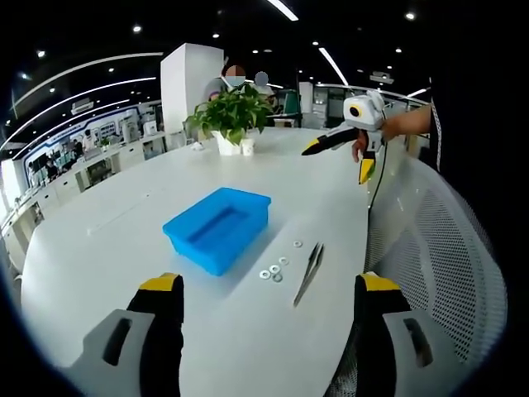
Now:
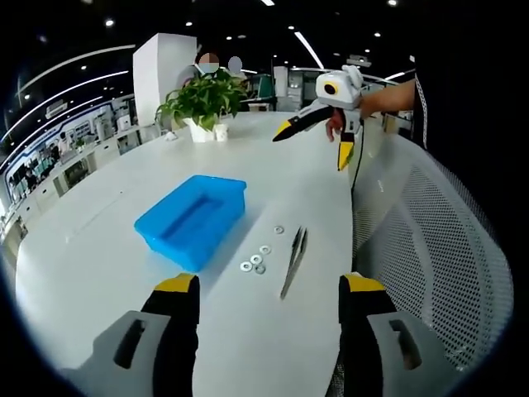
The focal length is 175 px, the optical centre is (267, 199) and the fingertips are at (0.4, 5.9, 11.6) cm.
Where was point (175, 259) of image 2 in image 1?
[200, 262]
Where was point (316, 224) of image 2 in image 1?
[334, 240]
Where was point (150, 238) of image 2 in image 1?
[177, 241]
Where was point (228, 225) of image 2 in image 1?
[251, 236]
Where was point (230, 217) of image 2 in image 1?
[253, 229]
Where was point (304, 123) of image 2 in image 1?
[331, 142]
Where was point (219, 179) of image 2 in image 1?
[245, 193]
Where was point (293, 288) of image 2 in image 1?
[306, 297]
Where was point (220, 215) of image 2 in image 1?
[245, 226]
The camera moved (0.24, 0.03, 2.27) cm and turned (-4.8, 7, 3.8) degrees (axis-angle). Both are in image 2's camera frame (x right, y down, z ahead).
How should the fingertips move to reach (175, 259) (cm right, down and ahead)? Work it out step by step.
In image 1: (200, 262)
Lens distortion: too large to triangulate
Depth ≈ 19.6 cm
Right of the camera ≈ -12.0 cm
Down from the camera ≈ 7.8 cm
Offset = (right, down, depth) - fingertips = (-12.0, 7.8, 19.6) - (0.4, 5.9, 11.6) = (-12.4, 1.9, 8.0) cm
If I closed now, would that point be between the fingertips? no
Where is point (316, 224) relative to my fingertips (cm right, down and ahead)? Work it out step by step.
In image 1: (334, 240)
Lens distortion: small
With the camera's turn undone = (334, 240) rotated by (4.8, -7, -3.8) degrees = (312, 220)
Parallax in x = 312 - 316 = -4 px, too small to triangulate
Depth ≈ 27.9 cm
Right of the camera ≈ 8.2 cm
Down from the camera ≈ 4.2 cm
Offset = (right, down, depth) - fingertips = (8.2, 4.2, 27.9) - (0.4, 5.9, 11.6) = (7.8, -1.7, 16.3) cm
If I closed now, would that point be between the fingertips? no
